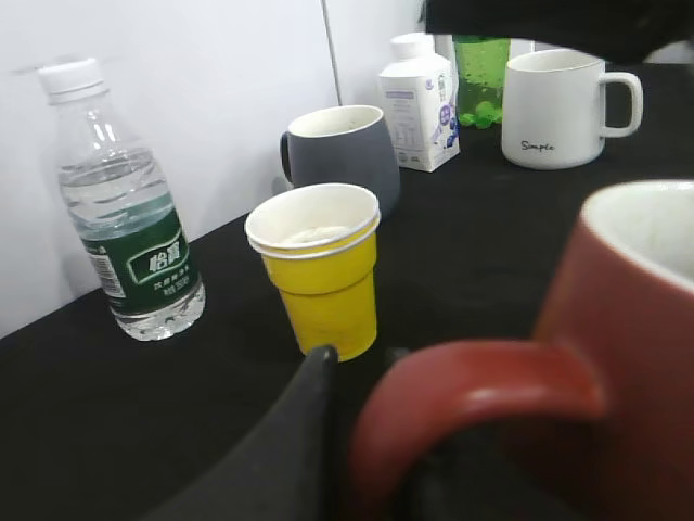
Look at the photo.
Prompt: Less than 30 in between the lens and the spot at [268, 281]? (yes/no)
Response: Yes

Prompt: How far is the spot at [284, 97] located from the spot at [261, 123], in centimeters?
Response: ~3.7 cm

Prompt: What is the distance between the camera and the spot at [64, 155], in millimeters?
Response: ~307 mm

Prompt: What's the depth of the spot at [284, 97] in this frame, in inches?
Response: ~20.3 in

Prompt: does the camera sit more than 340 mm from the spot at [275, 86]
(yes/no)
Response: Yes

